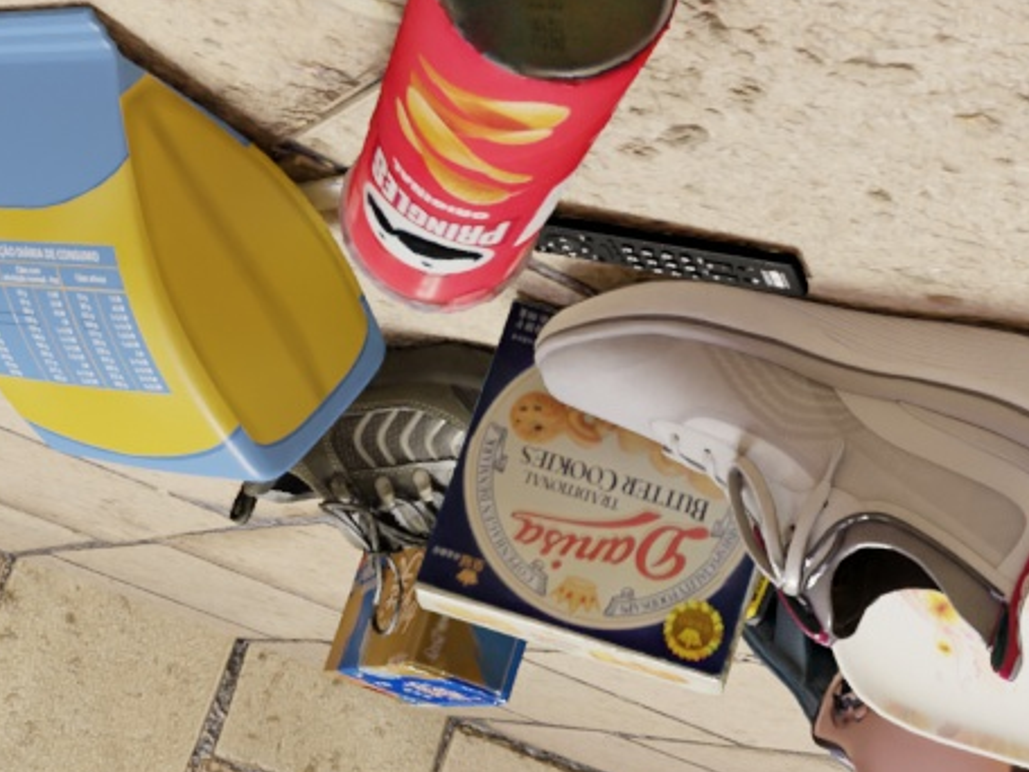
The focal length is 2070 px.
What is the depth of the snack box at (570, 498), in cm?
93.3
